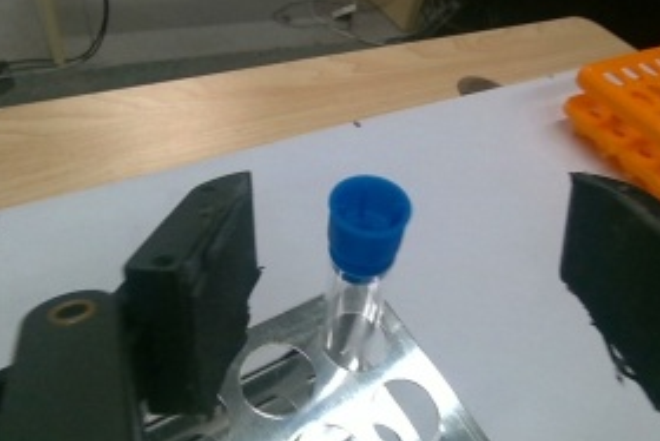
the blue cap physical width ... 1.4 centimeters
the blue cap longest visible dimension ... 2.1 centimeters
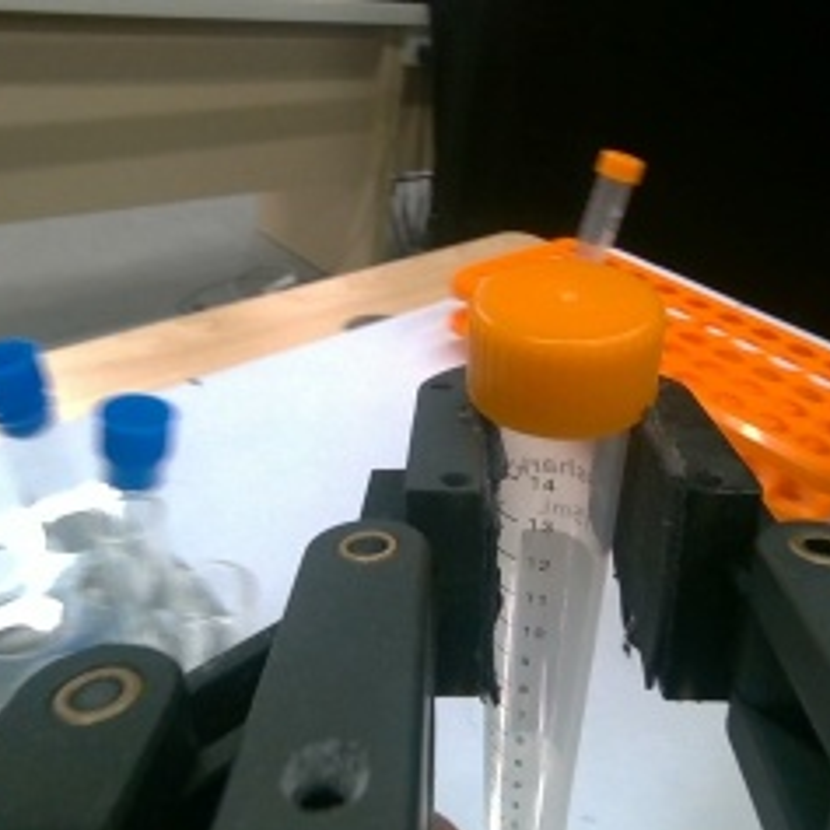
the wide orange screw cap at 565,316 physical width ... 2.2 centimeters
